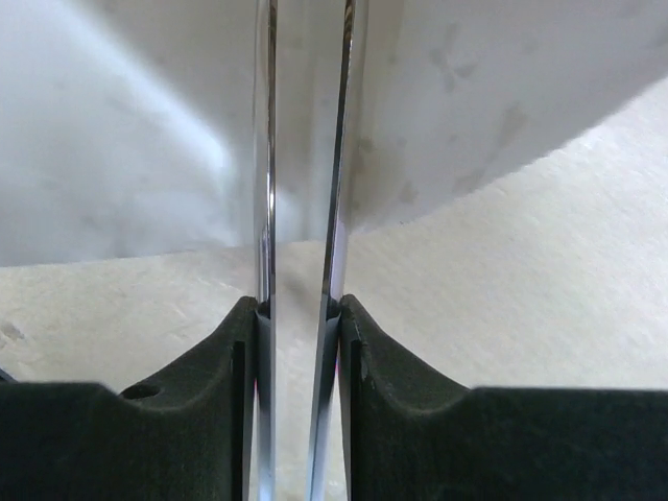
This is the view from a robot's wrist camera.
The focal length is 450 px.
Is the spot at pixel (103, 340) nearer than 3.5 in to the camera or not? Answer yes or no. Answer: no
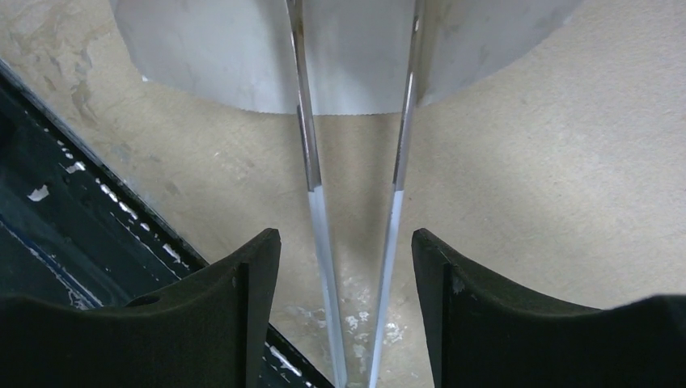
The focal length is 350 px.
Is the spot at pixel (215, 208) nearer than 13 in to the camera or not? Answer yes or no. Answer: yes
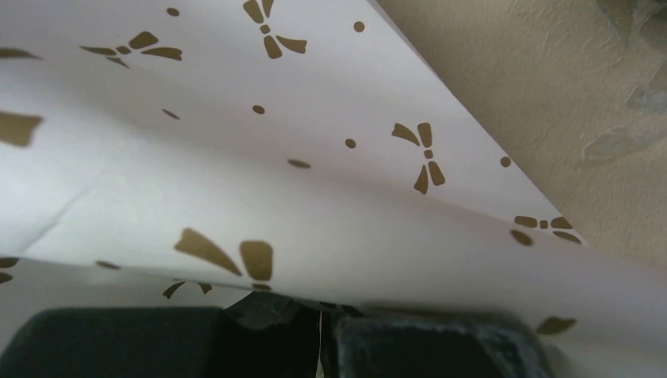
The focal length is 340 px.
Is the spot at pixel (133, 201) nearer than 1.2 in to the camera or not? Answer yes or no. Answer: no
